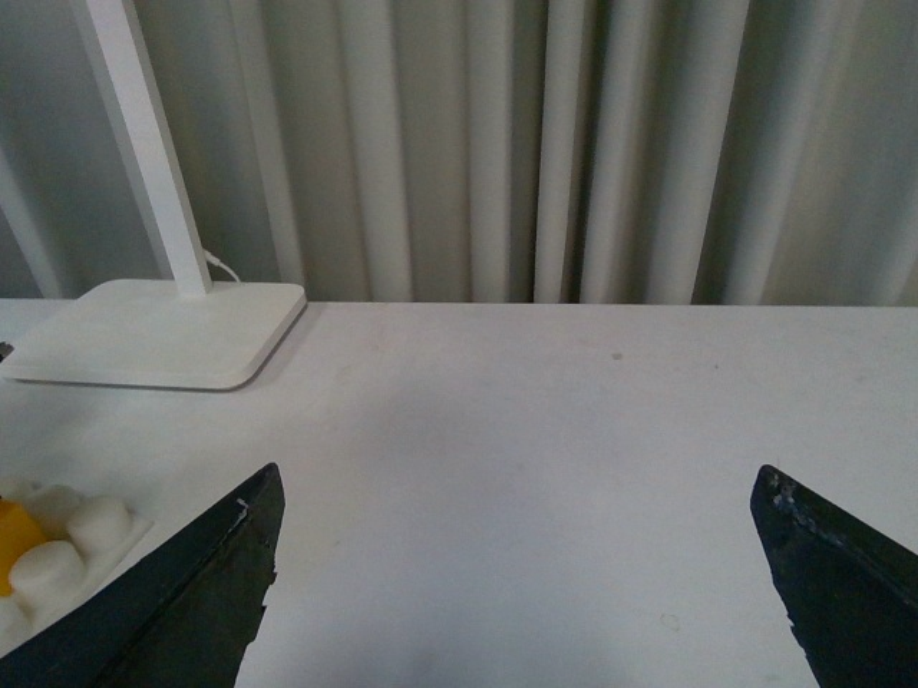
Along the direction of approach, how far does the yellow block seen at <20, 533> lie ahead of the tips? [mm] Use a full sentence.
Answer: Moving straight along its axis, the tool tip reaches the level of the yellow block seen at <20, 533> after 105 millimetres.
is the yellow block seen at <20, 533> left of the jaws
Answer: Yes.
